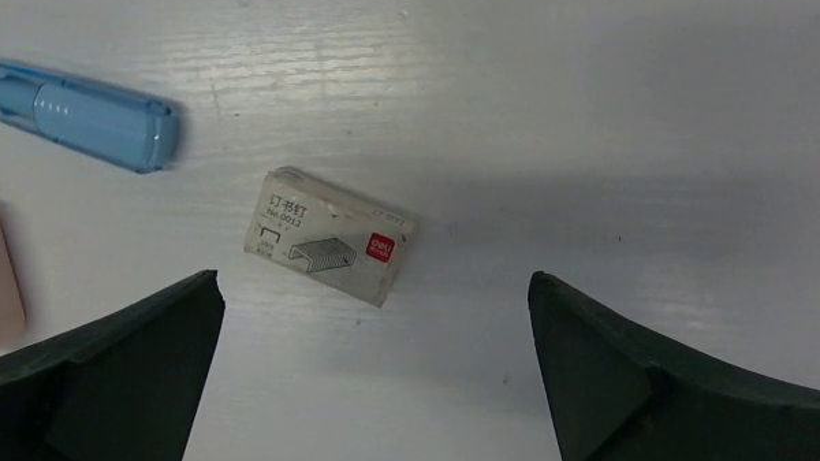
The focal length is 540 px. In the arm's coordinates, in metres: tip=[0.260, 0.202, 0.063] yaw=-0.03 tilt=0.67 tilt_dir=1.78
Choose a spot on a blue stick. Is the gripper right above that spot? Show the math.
Blue stick: at (69, 115)
Where the gripper would land: (395, 254)
Offset right in the image ≈ -0.118 m
Offset up in the image ≈ 0.045 m
Image right, in the arm's axes = (cos(yaw), sin(yaw)) = (cos(-0.03), sin(-0.03)) = (1.000, -0.030)
Image up, in the arm's axes = (-sin(yaw), cos(yaw)) = (0.030, 1.000)
Move = offset right × image right + offset up × image up = -0.118 × (1.000, -0.030) + 0.045 × (0.030, 1.000) = (-0.117, 0.049) m
Target = tip + move = (0.260, 0.202) + (-0.117, 0.049) = (0.143, 0.251) m
Length of the move = √((-0.117)² + 0.049²) = 0.127 m
Lined up (within 0.02 m)? 0.127 ≥ 0.02, so no
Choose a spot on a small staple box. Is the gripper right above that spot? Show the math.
Small staple box: at (331, 235)
Where the gripper would land: (395, 254)
Offset right in the image ≈ -0.022 m
Offset up in the image ≈ 0.005 m
Image right, in the arm's axes = (cos(yaw), sin(yaw)) = (cos(-0.03), sin(-0.03)) = (1.000, -0.030)
Image up, in the arm's axes = (-sin(yaw), cos(yaw)) = (0.030, 1.000)
Move = offset right × image right + offset up × image up = -0.022 × (1.000, -0.030) + 0.005 × (0.030, 1.000) = (-0.022, 0.006) m
Target = tip + move = (0.260, 0.202) + (-0.022, 0.006) = (0.238, 0.208) m
Length of the move = √((-0.022)² + 0.006²) = 0.023 m
Lined up (within 0.02 m)? 0.023 ≥ 0.02, so no
